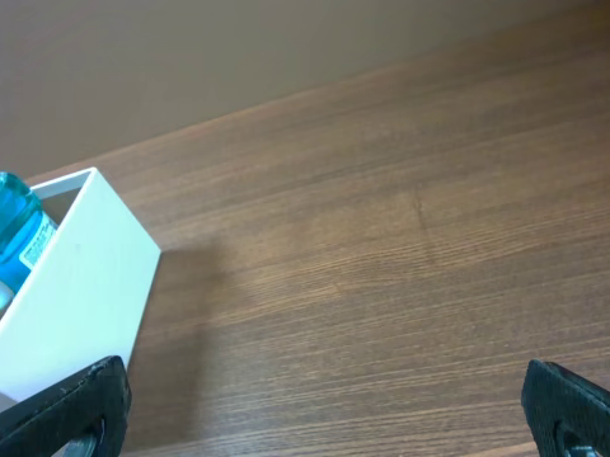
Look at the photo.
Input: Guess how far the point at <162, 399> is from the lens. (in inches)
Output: roughly 11.4 inches
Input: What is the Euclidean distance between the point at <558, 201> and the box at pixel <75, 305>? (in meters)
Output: roughly 0.354 meters
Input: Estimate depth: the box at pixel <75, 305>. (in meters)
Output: roughly 0.283 meters
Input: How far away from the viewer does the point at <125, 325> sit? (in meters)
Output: roughly 0.328 meters
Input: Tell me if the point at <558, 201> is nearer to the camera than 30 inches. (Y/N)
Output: Y
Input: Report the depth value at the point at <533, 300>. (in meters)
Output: roughly 0.252 meters
